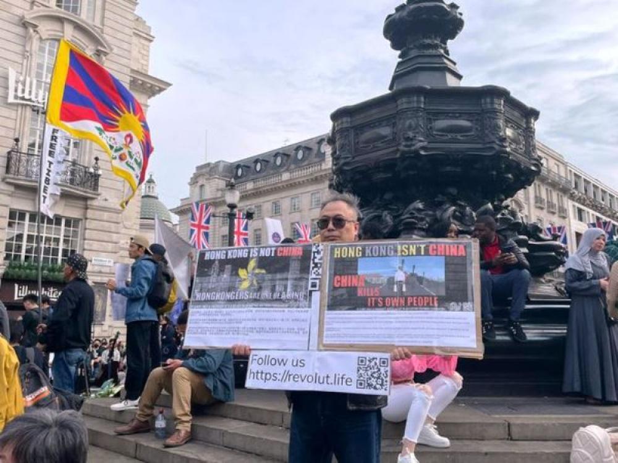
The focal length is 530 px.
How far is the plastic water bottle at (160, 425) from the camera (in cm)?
532.4
